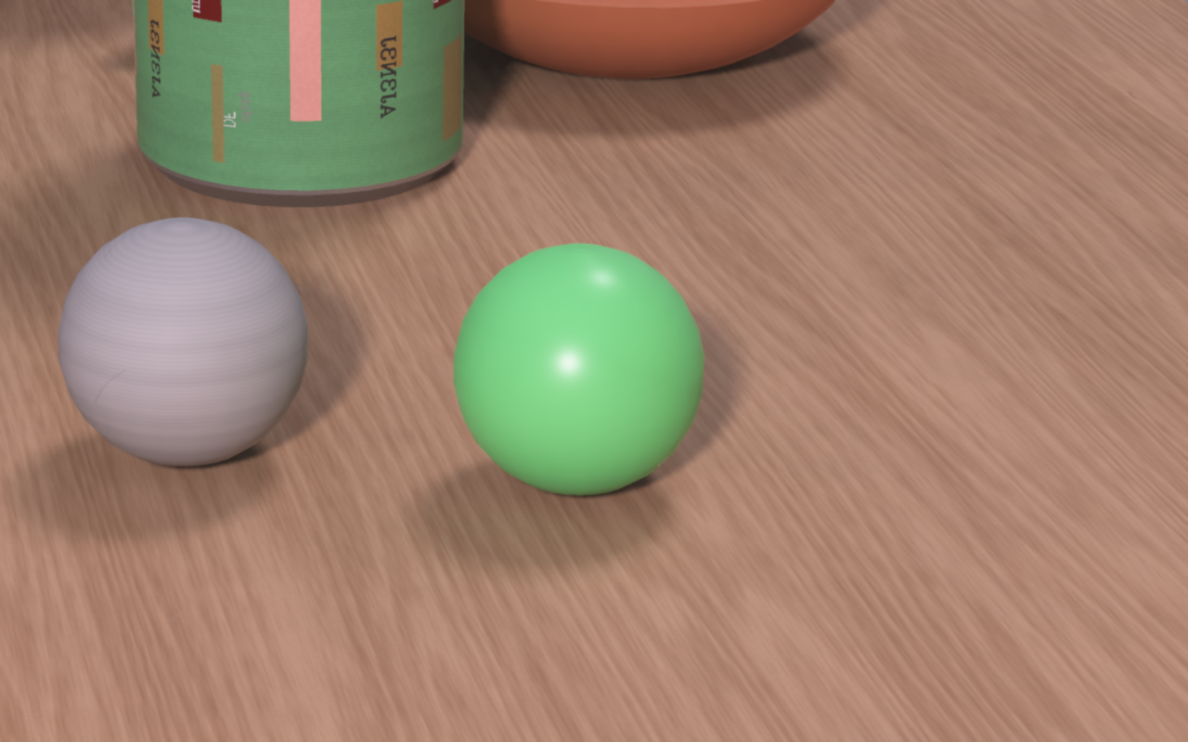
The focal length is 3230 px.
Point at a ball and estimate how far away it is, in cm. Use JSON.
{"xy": [578, 369], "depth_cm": 49.2}
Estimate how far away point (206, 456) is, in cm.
51.1
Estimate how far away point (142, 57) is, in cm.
63.9
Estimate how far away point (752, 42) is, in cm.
70.2
